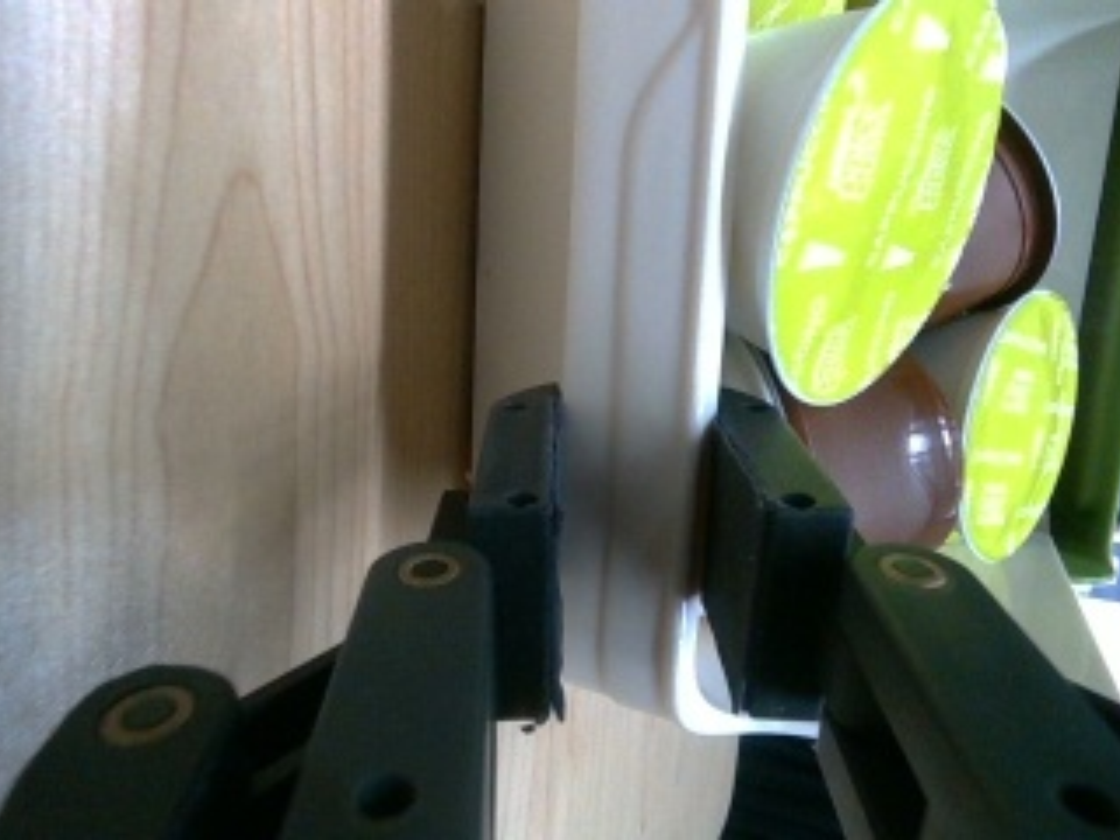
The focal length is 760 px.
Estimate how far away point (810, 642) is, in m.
0.076
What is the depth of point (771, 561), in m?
0.072
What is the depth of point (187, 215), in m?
0.089
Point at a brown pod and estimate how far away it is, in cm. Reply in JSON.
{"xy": [1002, 285], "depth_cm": 11.9}
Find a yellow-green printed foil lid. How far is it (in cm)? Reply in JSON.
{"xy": [1023, 393], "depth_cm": 12.3}
